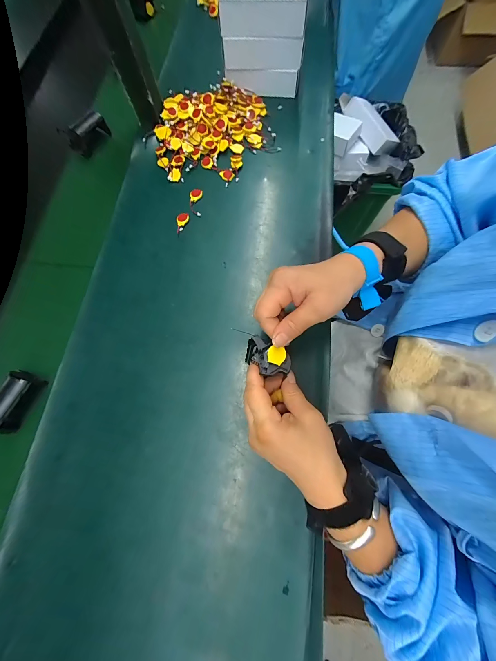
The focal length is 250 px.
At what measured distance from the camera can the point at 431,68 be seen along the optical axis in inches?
64.19

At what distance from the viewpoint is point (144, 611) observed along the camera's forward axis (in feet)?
0.850

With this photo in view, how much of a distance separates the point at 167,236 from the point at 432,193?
352mm

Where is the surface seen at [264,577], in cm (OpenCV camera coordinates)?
(1.7, 26.4, 26.4)

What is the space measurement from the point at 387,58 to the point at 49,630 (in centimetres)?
135.9

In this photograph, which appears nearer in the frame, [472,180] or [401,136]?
[472,180]

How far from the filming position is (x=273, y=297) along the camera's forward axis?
0.244m

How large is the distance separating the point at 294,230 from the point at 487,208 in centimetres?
22.3

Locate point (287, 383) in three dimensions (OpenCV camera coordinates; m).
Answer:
(0.044, 0.059, 0.275)

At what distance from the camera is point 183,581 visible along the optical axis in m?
0.266

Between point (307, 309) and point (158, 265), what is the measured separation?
0.824 ft

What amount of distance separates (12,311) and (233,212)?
1.283 ft

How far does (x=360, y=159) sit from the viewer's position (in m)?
0.627

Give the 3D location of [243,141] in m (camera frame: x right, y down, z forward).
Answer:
(-0.009, -0.344, 0.449)

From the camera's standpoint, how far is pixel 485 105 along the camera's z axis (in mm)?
1205

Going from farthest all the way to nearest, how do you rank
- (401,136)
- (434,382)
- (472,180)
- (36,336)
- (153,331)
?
(401,136) > (36,336) > (153,331) > (472,180) > (434,382)

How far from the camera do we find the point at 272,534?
0.272 m

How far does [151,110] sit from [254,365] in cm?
49.8

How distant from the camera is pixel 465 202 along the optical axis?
9.61 inches

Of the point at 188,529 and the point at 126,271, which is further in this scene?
the point at 126,271

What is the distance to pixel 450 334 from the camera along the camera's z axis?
0.214 meters

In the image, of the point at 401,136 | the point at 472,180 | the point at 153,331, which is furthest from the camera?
the point at 401,136
